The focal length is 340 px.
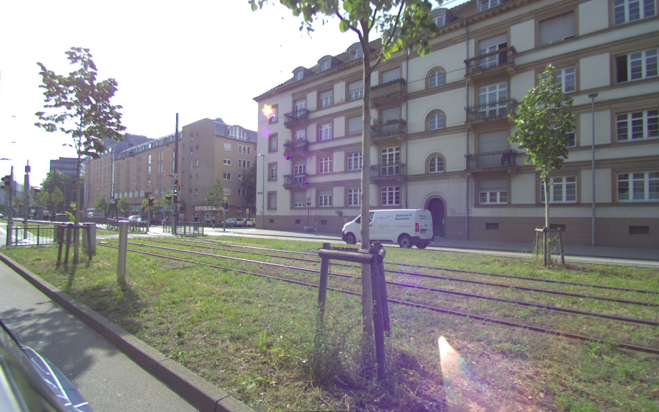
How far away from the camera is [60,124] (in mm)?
9351

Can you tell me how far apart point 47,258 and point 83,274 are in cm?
429

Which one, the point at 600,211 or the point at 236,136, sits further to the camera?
the point at 236,136

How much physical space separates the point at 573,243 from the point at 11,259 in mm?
25496

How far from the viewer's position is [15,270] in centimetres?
858

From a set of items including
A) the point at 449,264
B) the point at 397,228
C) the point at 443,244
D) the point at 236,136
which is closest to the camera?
the point at 449,264

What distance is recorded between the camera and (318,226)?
33193 millimetres

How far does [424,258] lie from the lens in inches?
510

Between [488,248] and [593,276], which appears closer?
[593,276]

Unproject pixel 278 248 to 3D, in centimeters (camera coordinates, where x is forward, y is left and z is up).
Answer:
(1603, 215, -198)

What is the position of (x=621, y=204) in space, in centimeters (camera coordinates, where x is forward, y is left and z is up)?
(1825, -1585, 2)

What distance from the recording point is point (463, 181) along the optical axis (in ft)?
78.8

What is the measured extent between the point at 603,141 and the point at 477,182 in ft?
22.7

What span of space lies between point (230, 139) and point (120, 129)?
187 ft

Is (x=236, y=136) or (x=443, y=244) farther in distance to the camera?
(x=236, y=136)

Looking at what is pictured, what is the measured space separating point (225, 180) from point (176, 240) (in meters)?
43.0

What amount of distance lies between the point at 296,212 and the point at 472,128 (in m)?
18.6

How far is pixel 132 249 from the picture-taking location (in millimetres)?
15514

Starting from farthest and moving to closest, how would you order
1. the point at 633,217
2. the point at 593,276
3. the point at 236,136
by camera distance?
1. the point at 236,136
2. the point at 633,217
3. the point at 593,276

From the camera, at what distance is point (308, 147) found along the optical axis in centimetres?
3446

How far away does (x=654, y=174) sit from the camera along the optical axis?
58.7ft

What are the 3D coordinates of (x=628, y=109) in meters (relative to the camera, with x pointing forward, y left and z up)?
(18.27, -16.23, 4.97)

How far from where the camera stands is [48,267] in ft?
29.1
